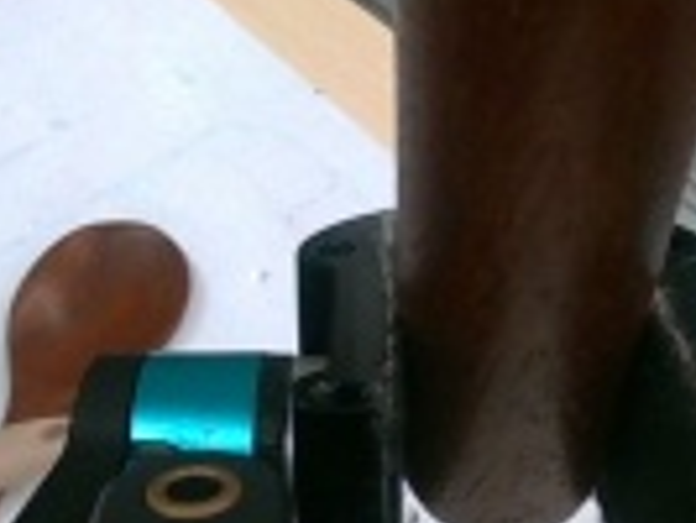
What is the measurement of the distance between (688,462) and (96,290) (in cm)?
43.9

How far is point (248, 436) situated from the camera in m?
0.082

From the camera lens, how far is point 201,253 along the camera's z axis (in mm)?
525

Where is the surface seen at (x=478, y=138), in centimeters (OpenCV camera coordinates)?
(0.9, -0.8, 7.4)

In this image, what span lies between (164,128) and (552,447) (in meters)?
0.505

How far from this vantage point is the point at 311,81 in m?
0.600

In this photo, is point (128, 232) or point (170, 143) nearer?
point (128, 232)

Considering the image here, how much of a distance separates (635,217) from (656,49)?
1.4 cm

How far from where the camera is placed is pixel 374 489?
0.261 ft

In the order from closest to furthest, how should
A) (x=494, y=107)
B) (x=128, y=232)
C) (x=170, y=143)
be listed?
1. (x=494, y=107)
2. (x=128, y=232)
3. (x=170, y=143)

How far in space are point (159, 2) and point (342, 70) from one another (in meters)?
0.117

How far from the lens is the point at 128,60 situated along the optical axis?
24.20 inches

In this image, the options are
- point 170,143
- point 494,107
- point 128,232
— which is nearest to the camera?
point 494,107

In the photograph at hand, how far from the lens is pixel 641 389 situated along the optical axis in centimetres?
9.2

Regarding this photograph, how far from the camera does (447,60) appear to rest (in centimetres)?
7.1

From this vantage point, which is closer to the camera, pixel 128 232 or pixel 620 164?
pixel 620 164

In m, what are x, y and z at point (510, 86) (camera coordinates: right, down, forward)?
(0.010, -0.011, 0.070)

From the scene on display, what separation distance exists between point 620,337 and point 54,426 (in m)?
0.379

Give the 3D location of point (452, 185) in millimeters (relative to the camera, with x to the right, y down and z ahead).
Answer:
(7, -5, 78)

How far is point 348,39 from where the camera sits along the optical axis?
63.1 centimetres

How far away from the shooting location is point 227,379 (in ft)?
0.281

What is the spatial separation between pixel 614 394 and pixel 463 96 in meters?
0.034
